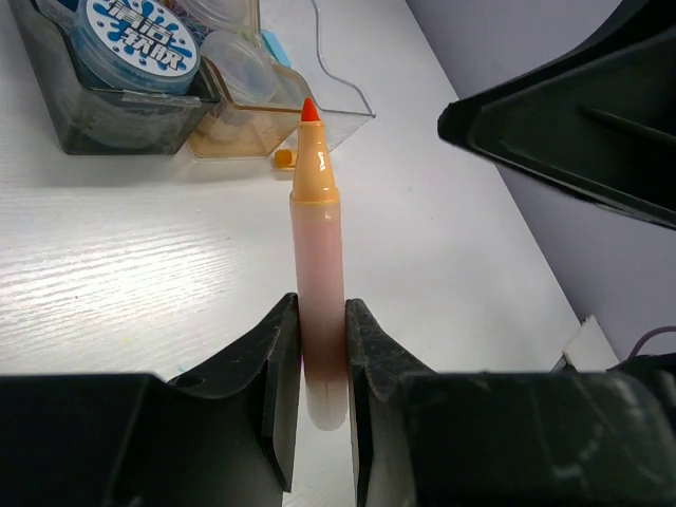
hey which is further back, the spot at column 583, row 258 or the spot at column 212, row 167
The spot at column 583, row 258
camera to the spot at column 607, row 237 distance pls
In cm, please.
68.1 centimeters
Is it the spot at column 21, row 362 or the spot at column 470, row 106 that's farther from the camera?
The spot at column 21, row 362
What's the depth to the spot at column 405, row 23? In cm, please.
73.0 centimeters
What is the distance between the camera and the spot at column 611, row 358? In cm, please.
68.6 centimeters
